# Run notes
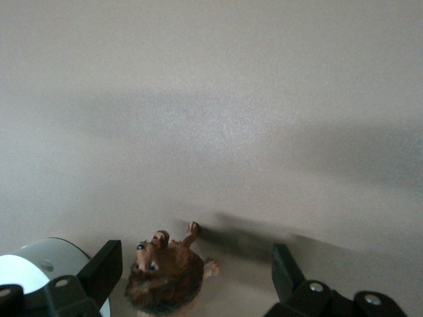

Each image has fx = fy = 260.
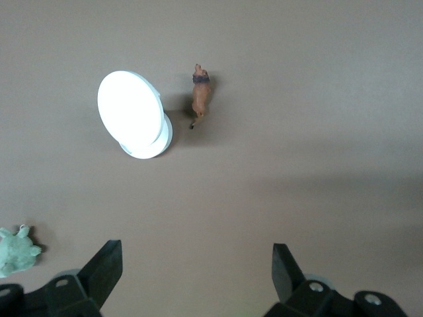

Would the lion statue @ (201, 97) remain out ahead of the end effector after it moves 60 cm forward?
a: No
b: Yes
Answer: a
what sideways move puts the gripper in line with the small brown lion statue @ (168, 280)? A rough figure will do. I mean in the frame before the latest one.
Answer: 1 cm to the left
